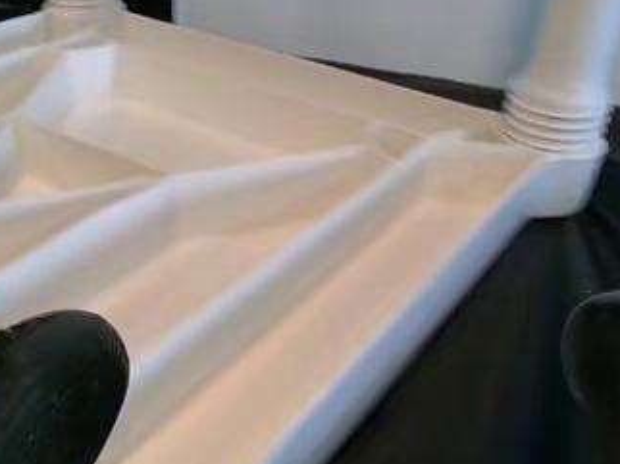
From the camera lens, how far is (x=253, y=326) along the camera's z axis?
24.8 cm

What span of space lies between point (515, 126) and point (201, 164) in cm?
14.1

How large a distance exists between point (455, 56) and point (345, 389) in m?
0.38

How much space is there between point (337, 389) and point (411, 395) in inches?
1.60

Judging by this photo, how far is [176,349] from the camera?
224 millimetres

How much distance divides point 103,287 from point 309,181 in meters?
0.10

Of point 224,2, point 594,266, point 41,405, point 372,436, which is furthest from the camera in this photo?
point 224,2

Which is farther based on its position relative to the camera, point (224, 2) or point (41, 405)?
point (224, 2)

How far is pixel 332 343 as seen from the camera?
9.69 inches

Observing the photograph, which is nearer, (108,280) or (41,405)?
(41,405)

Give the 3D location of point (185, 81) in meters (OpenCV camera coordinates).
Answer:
(-0.065, -0.078, 0.408)

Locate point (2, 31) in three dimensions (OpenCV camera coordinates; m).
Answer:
(-0.178, -0.116, 0.448)

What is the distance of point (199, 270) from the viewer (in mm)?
283

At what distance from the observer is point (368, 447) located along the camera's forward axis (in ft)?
0.72

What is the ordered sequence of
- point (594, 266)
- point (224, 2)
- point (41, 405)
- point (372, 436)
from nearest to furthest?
point (41, 405)
point (372, 436)
point (594, 266)
point (224, 2)

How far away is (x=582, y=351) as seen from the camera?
0.10 metres

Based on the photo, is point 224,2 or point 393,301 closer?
point 393,301

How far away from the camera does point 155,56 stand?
0.43 metres

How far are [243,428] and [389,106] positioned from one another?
0.640 feet

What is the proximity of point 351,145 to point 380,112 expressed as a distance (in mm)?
22

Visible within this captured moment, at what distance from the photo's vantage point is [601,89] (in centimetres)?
33.1

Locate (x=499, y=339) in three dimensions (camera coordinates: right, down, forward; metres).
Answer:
(0.064, 0.037, 0.268)

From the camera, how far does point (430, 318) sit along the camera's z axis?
10.29 inches
